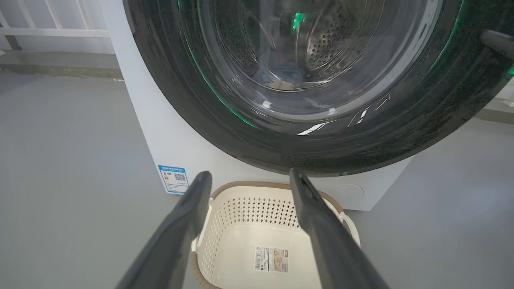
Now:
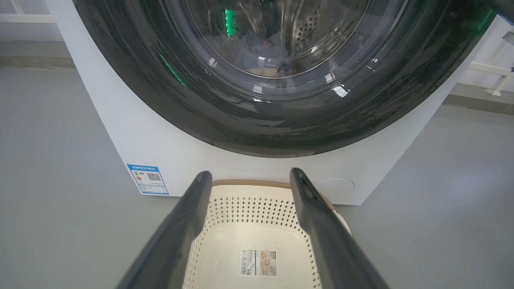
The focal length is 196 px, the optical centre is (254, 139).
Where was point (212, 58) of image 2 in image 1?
[234, 76]
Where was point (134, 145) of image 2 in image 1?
[165, 148]
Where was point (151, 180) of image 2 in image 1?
[177, 180]
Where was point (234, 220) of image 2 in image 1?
[250, 220]
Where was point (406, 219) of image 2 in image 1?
[415, 227]
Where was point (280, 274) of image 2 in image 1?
[291, 271]
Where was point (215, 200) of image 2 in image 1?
[233, 200]
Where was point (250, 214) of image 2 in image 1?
[265, 215]
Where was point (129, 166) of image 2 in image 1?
[159, 167]
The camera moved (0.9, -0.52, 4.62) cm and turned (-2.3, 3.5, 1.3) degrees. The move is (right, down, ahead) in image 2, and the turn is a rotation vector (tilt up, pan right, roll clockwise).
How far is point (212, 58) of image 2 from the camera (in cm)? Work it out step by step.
Match in image 1: (234, 76)
Lens distortion: small
Without the rotation = (234, 76) rotated by (2.3, -3.5, -1.3) degrees = (220, 67)
Disparity in y = 67 - 58 = 9 px, too small to triangulate
Estimated depth ≈ 28.3 cm
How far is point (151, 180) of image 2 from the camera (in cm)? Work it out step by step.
Match in image 1: (177, 180)
Lens distortion: small
Without the rotation = (177, 180) rotated by (2.3, -3.5, -1.3) degrees = (164, 175)
Disparity in x = 164 - 151 = 13 px
Pixels from centre = 164 - 254 = -90 px
Depth = (focal length * move right - pixels from centre * move ahead) / disparity = (196 * 0.9 - (-90) * 4.62) / 13 = (176.4 - (-415.8)) / 13 = 592.2 / 13 = 45.6 cm
